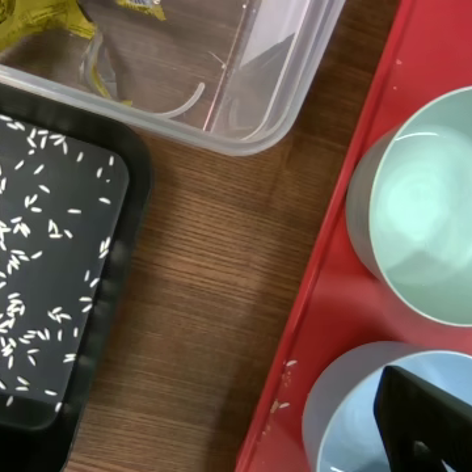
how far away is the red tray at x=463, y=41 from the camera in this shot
Approximately 24.5 centimeters.
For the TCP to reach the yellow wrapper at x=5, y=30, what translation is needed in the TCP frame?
Left by 7.1 centimeters, up by 7.2 centimeters, forward by 12.8 centimeters.
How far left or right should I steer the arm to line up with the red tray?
Right by 16.9 centimeters.
